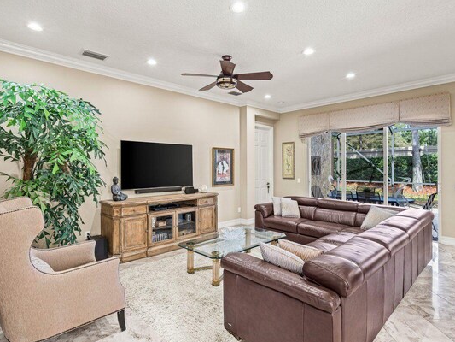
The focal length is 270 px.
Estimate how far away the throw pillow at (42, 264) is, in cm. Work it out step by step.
Opposite edges: (30, 257), (54, 272)
Actual size ≈ 22.2 cm
Size in pixels = √((54 − 30)² + (272 − 257)²) = 28 px
Distance from the camera = focal length × actual size / size in pixels = 270 × 22.2 / 28 = 214.1 cm
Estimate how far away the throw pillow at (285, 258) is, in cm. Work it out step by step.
Opposite edges: (259, 247), (303, 265)
Actual size ≈ 34.6 cm
Size in pixels = √((303 − 259)² + (265 − 247)²) = 48 px
Distance from the camera = focal length × actual size / size in pixels = 270 × 34.6 / 48 = 194.6 cm
